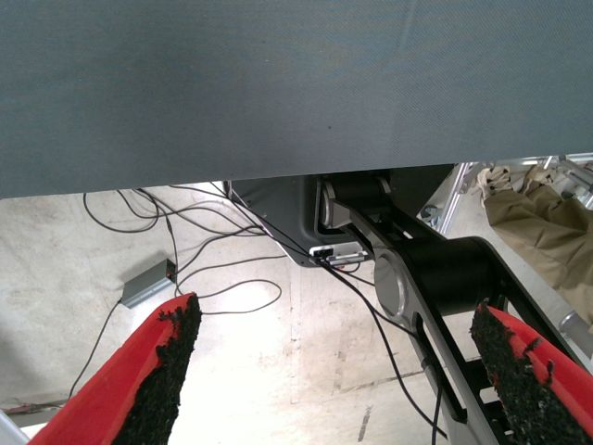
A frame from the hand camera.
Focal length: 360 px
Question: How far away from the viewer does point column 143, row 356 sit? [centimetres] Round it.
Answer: 7 centimetres.

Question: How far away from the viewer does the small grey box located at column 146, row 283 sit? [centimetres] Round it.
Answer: 133 centimetres.

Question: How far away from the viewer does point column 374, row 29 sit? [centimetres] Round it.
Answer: 18 centimetres.

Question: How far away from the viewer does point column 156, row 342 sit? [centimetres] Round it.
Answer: 7 centimetres.

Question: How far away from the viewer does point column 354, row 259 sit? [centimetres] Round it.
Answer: 110 centimetres.

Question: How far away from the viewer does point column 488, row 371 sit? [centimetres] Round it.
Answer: 9 centimetres.

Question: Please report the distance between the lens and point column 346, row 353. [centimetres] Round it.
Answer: 206 centimetres.

